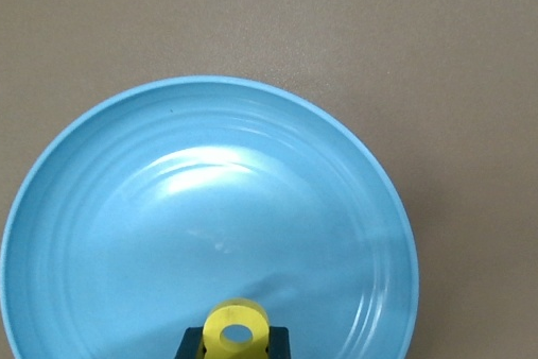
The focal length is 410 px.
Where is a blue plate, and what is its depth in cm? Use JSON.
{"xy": [197, 191], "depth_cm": 20.6}
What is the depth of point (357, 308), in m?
0.206
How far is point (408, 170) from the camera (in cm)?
21.0
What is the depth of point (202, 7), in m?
0.203
